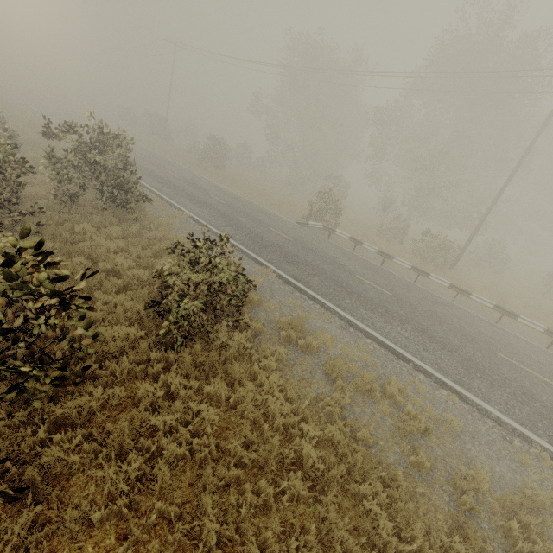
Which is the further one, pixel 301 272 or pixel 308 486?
pixel 301 272

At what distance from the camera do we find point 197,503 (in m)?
4.05

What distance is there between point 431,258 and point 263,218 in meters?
11.8

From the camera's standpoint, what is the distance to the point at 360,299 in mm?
10859

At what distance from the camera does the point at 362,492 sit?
183 inches

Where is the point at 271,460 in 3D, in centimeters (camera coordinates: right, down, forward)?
(-8, 298, 449)

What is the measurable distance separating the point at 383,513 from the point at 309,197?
96.7 ft

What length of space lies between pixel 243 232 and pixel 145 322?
844 centimetres

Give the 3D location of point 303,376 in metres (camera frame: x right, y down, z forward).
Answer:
(0.66, 2.42, 6.71)

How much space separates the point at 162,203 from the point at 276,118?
27501 millimetres

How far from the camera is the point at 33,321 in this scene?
3693 mm

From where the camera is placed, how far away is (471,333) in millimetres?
10867

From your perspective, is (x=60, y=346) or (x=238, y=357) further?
(x=238, y=357)

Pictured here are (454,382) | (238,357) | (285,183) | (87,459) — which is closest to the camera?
(87,459)

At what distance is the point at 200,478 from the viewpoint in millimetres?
4348

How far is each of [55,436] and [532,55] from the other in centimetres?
3147

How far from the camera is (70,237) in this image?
922 cm

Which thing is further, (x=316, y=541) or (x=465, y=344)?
(x=465, y=344)

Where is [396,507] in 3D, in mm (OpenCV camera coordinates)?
(1899, 3667, 4387)

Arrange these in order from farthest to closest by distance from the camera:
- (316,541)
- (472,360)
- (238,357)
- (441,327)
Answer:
(441,327), (472,360), (238,357), (316,541)

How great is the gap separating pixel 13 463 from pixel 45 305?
82.6 inches

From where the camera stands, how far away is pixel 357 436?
555cm

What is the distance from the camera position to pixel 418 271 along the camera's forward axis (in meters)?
14.9
